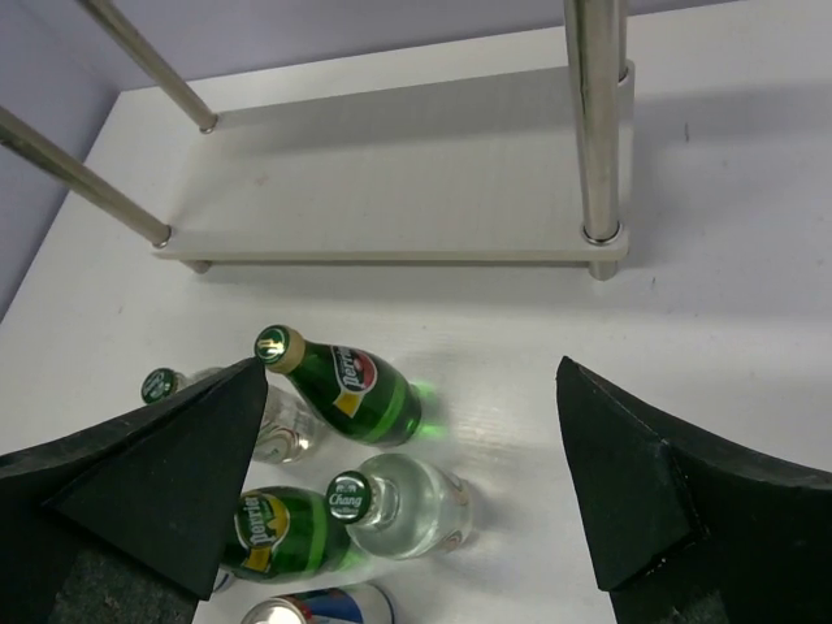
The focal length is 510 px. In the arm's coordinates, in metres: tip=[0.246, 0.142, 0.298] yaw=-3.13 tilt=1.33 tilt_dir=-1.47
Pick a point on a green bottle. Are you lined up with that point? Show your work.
Green bottle: pixel (356, 393)
Spot straight below the gripper: (551, 484)
Gap right in the image ~ -0.111 m
Gap up in the image ~ 0.052 m
Image right, in the arm's axes = (cos(yaw), sin(yaw)) = (cos(-3.13), sin(-3.13)) = (-1.000, -0.012)
Image up, in the arm's axes = (-sin(yaw), cos(yaw)) = (0.012, -1.000)
Move = gap right * image right + gap up * image up = -0.111 * (-1.000, -0.012) + 0.052 * (0.012, -1.000) = (0.112, -0.051) m
Goal = tip + move = (0.246, 0.142) + (0.112, -0.051) = (0.358, 0.091) m
Distance to move = sqrt(0.112**2 + (-0.051)**2) = 0.123 m
Lined up (within 0.02 m)? 0.123 >= 0.02, so no
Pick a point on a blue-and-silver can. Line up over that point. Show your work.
Blue-and-silver can: pixel (362, 603)
Spot straight below the gripper: (551, 484)
Gap right in the image ~ -0.126 m
Gap up in the image ~ -0.081 m
Image right, in the arm's axes = (cos(yaw), sin(yaw)) = (cos(-3.13), sin(-3.13)) = (-1.000, -0.012)
Image up, in the arm's axes = (-sin(yaw), cos(yaw)) = (0.012, -1.000)
Move = gap right * image right + gap up * image up = -0.126 * (-1.000, -0.012) + (-0.081) * (0.012, -1.000) = (0.125, 0.083) m
Goal = tip + move = (0.246, 0.142) + (0.125, 0.083) = (0.371, 0.225) m
Distance to move = sqrt(0.125**2 + 0.083**2) = 0.150 m
Lined up already (within 0.02 m)? 0.150 >= 0.02, so no
